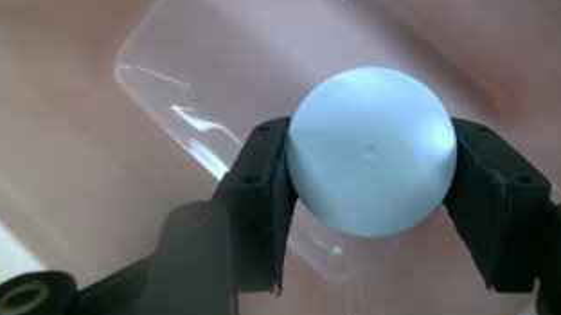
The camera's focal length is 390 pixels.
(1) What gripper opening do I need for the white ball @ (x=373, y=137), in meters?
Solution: 0.037 meters
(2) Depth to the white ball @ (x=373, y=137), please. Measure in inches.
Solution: 3.3 inches
